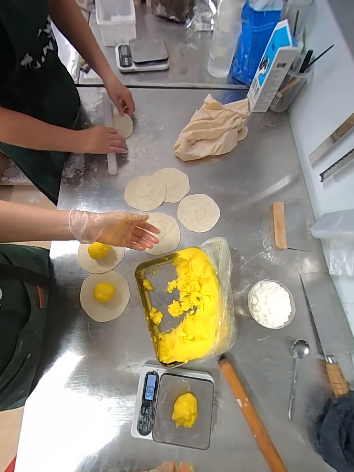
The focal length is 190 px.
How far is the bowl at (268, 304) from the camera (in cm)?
50.0
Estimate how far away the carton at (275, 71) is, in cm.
64.8
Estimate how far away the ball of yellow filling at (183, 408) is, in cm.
40.5
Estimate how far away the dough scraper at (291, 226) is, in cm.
59.1
